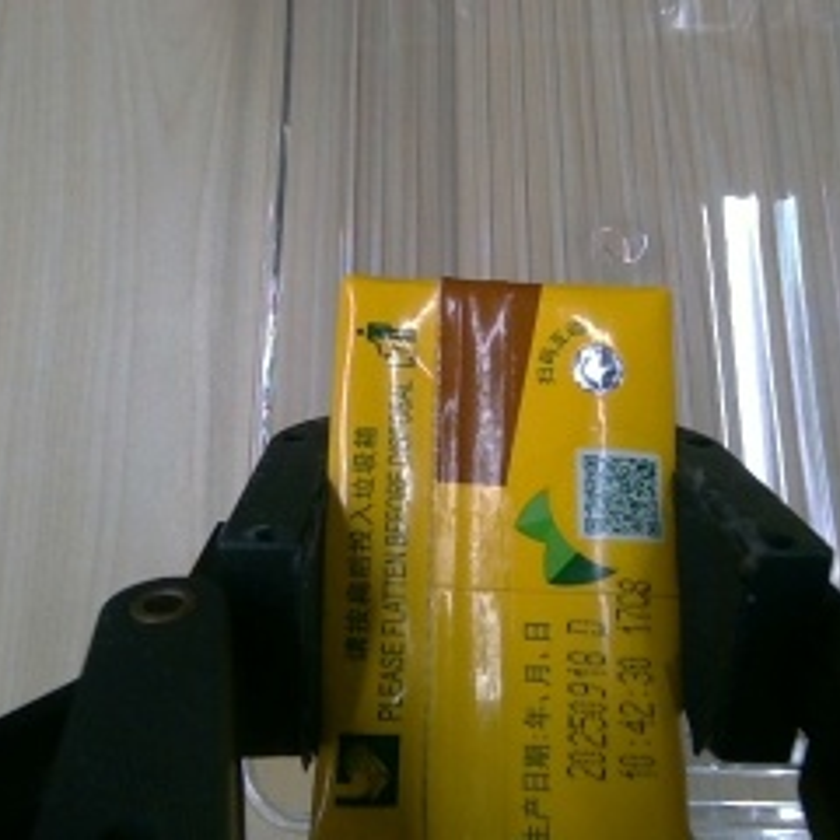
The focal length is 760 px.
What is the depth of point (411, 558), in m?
0.072
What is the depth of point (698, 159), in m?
0.218
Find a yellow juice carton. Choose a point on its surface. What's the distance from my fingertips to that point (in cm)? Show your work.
Where the fingertips would meet: at (472, 464), depth ≈ 11.2 cm
Yellow juice carton: at (502, 624), depth ≈ 7.1 cm
Ahead = object depth - fingertip depth = 7.1 - 11.2 = -4.1 cm
Right of the fingertips ≈ 0.0 cm
Down from the fingertips ≈ 1.3 cm
Distance = √(ahead² + right² + down²) = √((-4.1)² + 0.0² + 1.3²) = 4.3 cm
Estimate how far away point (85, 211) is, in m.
0.226
